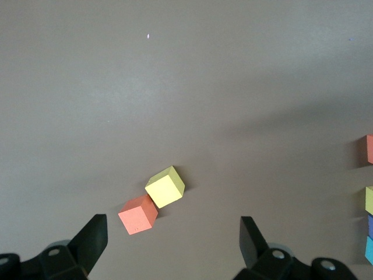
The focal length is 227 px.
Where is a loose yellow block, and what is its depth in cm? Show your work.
Pixel: (165, 185)
Edge pixels: (157, 173), (174, 201)
Span in pixels = √((174 - 157)² + (201 - 173)²) = 33 px
Real span ≈ 7.5 cm
Depth = focal length · real span / span in pixels = 227 · 7.5 / 33 = 51.6 cm
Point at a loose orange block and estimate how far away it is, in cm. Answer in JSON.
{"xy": [138, 213], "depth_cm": 50.7}
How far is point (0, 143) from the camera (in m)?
0.56
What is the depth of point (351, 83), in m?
0.46
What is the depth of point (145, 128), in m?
0.52
